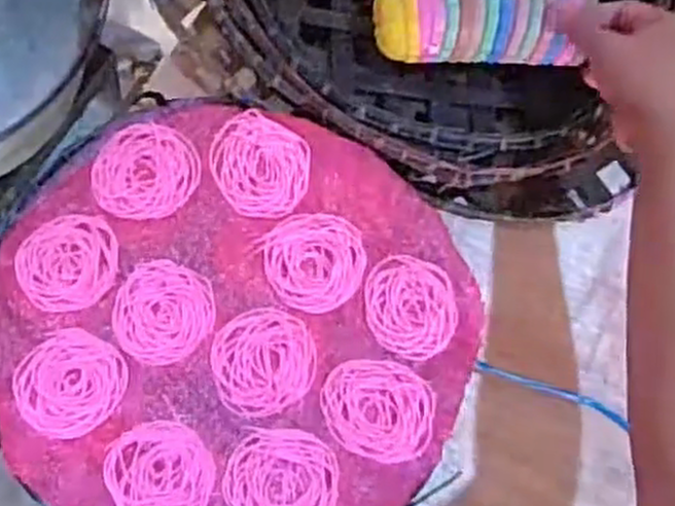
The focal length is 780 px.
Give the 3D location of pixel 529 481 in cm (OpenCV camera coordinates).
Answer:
(14.1, 17.4, 60.2)

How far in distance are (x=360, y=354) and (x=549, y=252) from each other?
19.2 centimetres

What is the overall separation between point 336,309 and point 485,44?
0.737ft

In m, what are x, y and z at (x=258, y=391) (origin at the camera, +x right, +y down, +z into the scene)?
(-0.059, 0.102, 0.560)

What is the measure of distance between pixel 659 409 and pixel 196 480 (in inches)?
11.62

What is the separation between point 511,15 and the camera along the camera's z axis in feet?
1.979

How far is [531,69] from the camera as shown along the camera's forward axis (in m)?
0.657

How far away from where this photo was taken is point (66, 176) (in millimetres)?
581

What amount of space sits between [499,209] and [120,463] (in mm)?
365

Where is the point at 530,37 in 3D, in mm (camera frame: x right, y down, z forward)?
(138, -158, 615)

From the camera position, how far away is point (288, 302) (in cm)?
58.9

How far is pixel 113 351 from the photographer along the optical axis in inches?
21.44

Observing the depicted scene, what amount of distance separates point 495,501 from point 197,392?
23.9 centimetres

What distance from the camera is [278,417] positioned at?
1.830ft

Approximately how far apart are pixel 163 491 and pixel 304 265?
0.646 ft

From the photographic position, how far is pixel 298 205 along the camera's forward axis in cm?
60.9

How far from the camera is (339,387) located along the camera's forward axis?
0.576 m

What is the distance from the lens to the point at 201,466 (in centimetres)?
53.3
